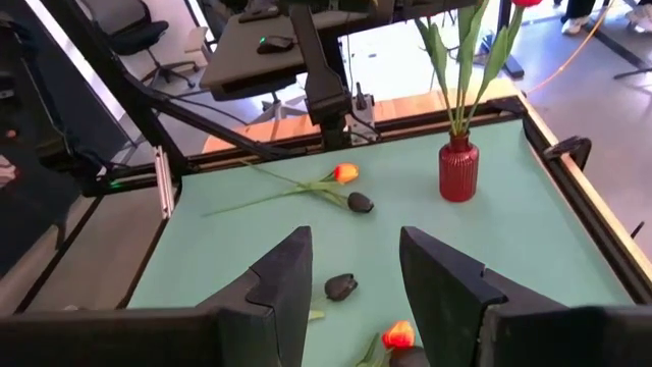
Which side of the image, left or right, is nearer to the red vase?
right

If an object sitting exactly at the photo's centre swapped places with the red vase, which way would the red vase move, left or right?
left

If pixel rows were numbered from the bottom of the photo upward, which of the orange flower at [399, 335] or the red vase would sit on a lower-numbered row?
the orange flower

